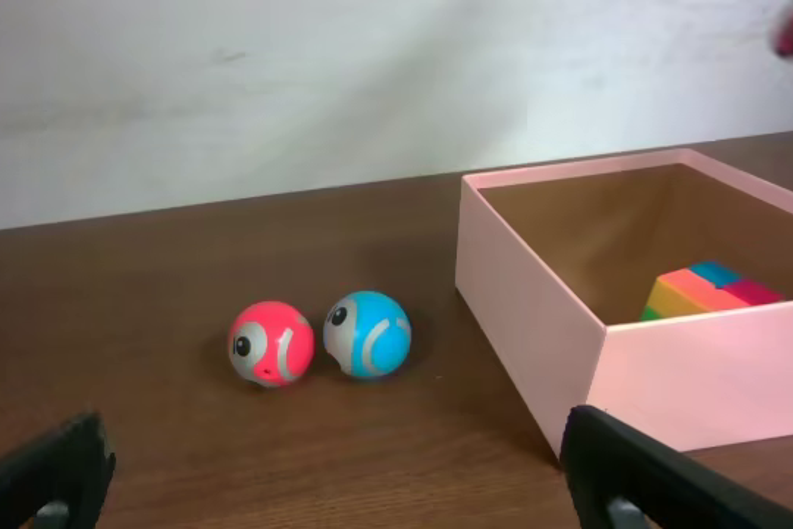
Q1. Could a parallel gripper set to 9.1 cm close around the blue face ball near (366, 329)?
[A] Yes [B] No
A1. [A] Yes

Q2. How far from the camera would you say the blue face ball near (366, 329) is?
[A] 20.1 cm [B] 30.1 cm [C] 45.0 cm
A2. [B] 30.1 cm

